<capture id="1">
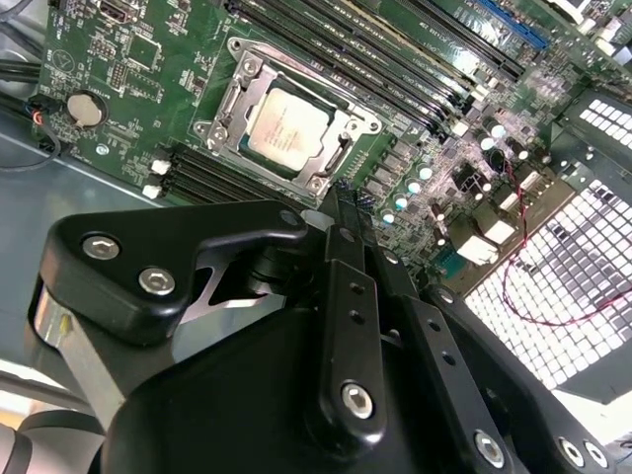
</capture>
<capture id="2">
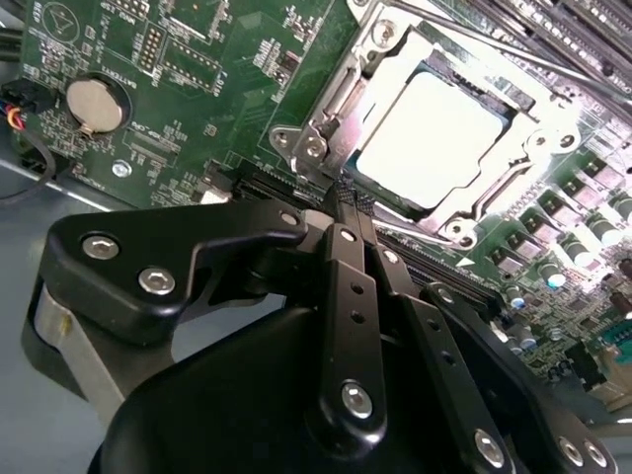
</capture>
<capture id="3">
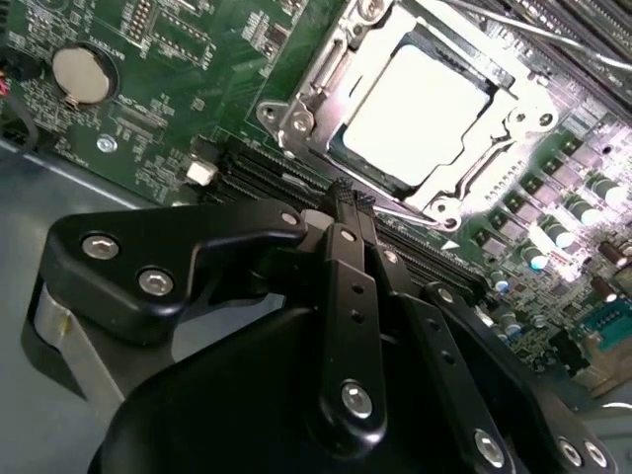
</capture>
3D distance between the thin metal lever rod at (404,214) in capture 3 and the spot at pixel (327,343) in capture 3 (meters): 0.11
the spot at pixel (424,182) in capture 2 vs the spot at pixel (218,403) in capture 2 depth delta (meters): 0.09
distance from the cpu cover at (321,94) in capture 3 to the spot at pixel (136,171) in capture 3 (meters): 0.09
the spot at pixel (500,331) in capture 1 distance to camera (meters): 0.24
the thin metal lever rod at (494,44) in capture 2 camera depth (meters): 0.13
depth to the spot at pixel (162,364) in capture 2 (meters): 0.07
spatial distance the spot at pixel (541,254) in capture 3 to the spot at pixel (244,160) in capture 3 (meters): 0.14
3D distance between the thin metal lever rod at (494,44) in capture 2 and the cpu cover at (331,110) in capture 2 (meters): 0.06
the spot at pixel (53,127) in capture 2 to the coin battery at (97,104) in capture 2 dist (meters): 0.03
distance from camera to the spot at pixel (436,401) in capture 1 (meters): 0.07
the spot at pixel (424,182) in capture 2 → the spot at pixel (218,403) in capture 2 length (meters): 0.12
